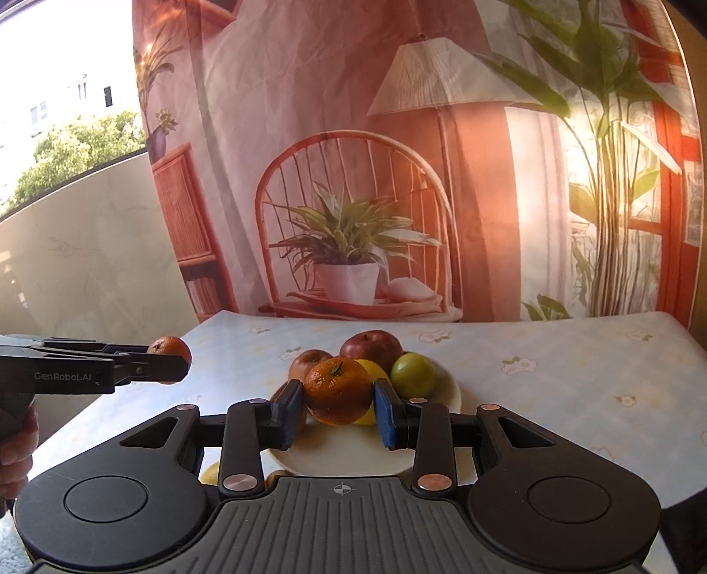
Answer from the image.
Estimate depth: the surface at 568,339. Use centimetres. Around 35.4 cm.
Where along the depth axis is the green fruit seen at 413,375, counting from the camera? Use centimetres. Around 30.9 cm.
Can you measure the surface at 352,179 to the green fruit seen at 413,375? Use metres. Around 0.374 m.
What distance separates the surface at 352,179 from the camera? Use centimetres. Around 54.3 cm.
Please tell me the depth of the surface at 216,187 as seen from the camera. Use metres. Around 0.674 m.
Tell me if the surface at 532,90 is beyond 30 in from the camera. No.
